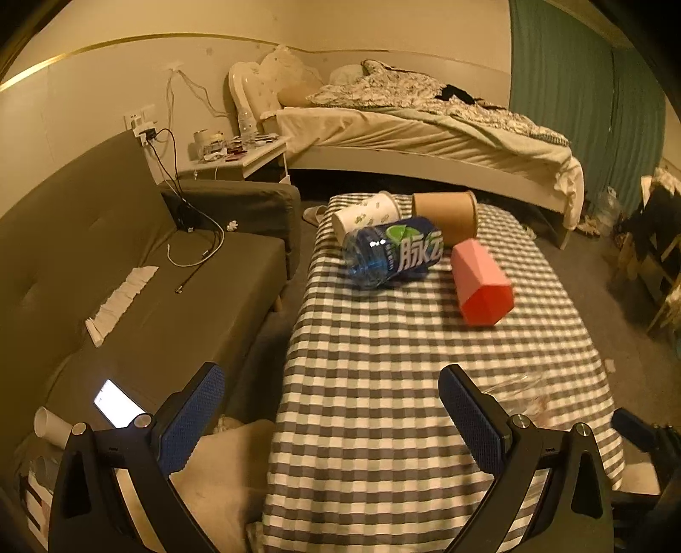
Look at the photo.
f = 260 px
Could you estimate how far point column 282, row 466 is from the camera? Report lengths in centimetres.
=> Around 17.1 centimetres.
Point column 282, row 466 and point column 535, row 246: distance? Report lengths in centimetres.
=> Around 50.7 centimetres.
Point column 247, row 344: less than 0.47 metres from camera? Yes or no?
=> No.
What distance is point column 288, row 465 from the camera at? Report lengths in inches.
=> Around 6.8 inches.
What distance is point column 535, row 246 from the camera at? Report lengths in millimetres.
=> Around 367 millimetres.
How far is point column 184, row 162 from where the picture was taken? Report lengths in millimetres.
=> Around 983 millimetres.
